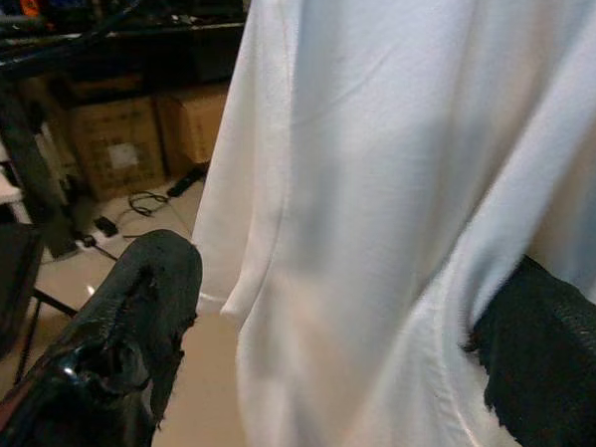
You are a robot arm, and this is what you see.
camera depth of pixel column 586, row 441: 6.5 cm
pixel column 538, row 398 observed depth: 7.2 cm
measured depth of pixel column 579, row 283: 8.9 cm
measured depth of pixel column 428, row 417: 9.8 cm
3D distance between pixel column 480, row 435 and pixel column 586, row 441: 2.7 cm
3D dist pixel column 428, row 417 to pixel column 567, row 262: 4.9 cm
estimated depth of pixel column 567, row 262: 8.9 cm
